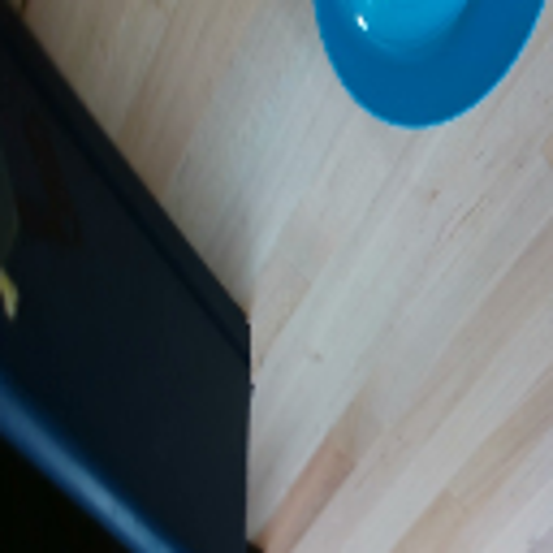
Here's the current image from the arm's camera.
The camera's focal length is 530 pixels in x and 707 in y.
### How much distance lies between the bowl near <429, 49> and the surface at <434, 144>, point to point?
I'd say 48 mm.

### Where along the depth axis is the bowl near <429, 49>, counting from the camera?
361 mm.

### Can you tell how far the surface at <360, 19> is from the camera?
Close to 361 mm.

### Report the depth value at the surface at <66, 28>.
The surface at <66, 28> sits about 356 mm away.

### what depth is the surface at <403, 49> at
Depth: 363 mm.

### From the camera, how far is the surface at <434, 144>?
Around 374 mm.

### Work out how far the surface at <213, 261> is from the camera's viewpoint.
About 410 mm.

